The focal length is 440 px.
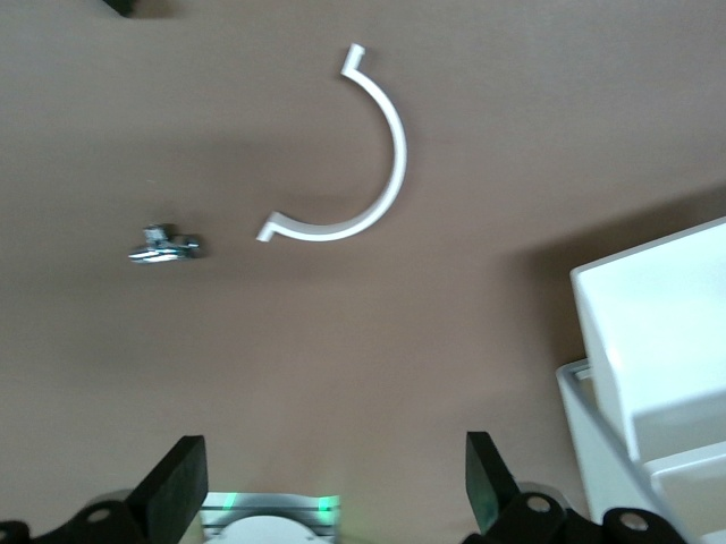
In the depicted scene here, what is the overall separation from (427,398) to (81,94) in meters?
0.472

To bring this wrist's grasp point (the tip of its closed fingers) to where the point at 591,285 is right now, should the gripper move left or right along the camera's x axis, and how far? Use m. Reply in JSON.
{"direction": "right", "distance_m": 0.202}

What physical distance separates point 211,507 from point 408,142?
55.0cm

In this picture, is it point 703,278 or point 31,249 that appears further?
point 31,249

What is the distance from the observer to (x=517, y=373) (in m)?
0.516

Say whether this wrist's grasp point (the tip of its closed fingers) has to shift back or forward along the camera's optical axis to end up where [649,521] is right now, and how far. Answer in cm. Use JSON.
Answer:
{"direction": "back", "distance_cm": 7.1}

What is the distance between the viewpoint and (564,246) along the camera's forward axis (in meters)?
0.449

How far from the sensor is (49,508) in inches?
23.96

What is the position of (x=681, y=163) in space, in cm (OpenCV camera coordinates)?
(29.9, -10.8, 41.4)

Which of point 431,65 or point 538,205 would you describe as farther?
point 538,205

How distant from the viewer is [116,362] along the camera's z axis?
50.7cm

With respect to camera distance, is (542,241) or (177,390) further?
(177,390)

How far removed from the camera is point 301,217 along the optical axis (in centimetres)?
43.5

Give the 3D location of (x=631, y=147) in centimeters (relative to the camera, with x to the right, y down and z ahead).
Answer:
(24.8, -12.1, 40.8)

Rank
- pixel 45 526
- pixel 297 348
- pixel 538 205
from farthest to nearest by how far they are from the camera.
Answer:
pixel 45 526 → pixel 297 348 → pixel 538 205

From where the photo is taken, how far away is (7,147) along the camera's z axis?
15.98 inches

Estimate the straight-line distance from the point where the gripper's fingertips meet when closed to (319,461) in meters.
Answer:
0.450

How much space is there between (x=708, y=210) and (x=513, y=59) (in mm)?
251

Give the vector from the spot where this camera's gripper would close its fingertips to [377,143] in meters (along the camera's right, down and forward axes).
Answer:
(0.020, -0.186, 0.241)

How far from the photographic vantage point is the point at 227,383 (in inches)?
20.50

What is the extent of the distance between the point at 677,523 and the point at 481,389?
22.5 centimetres

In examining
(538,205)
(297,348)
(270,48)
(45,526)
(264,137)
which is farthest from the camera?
(45,526)

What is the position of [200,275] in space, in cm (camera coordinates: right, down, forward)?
(-17.5, -0.1, 46.1)

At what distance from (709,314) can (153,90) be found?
21.04 inches

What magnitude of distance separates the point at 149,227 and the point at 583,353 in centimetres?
48.9

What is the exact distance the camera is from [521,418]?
1.787 ft

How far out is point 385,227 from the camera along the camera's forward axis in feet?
1.443
